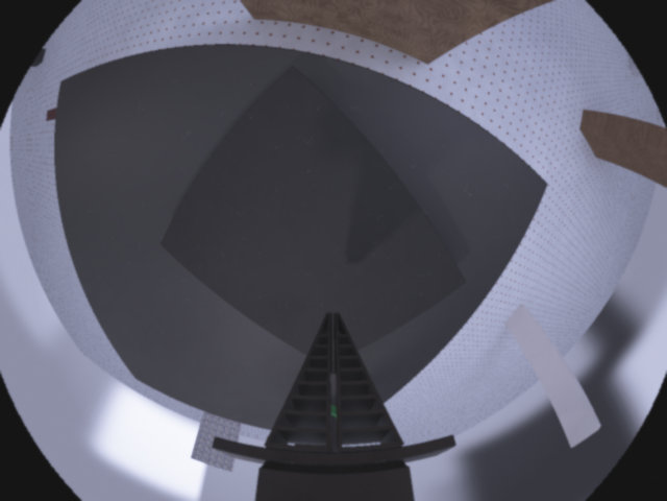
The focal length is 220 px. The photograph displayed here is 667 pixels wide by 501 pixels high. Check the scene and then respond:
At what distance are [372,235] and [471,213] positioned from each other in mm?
101

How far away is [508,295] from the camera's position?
3.581ft

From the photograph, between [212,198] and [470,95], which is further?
[470,95]

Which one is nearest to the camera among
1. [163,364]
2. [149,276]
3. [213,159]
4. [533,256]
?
[213,159]

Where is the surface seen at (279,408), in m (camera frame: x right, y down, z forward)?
(-0.111, 0.326, 0.365)

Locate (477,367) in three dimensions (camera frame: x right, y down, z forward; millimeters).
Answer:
(1329, 1079, 1524)

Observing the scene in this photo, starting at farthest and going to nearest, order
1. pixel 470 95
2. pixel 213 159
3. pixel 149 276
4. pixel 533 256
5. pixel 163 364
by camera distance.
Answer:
1. pixel 533 256
2. pixel 470 95
3. pixel 163 364
4. pixel 149 276
5. pixel 213 159

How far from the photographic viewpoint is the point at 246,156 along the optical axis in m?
0.124

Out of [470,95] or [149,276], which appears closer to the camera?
[149,276]

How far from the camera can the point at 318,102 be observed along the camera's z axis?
10.9cm

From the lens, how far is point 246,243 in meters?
0.154

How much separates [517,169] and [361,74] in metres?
0.162

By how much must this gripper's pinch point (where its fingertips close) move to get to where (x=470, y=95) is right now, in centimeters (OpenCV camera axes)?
(53.7, -65.2, 45.5)

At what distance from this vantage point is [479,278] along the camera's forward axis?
0.670 feet

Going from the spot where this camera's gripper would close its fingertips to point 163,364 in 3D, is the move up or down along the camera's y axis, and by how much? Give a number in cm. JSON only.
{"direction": "down", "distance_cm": 18.8}

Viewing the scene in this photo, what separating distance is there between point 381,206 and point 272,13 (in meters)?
0.850

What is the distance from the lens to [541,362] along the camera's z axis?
0.802 m

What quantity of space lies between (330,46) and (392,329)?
857mm

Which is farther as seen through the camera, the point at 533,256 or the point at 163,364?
the point at 533,256

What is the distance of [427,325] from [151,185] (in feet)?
1.089

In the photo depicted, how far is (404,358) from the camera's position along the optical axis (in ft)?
0.883

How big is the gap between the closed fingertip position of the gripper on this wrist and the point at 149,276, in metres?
0.234

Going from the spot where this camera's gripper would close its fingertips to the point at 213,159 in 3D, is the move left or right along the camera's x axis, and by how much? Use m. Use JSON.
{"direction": "left", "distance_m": 0.080}

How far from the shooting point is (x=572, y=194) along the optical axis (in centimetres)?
74.4

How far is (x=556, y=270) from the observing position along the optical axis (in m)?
1.015

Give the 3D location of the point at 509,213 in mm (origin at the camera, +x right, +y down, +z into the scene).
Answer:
(174, -37, 168)

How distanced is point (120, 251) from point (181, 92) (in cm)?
20.6
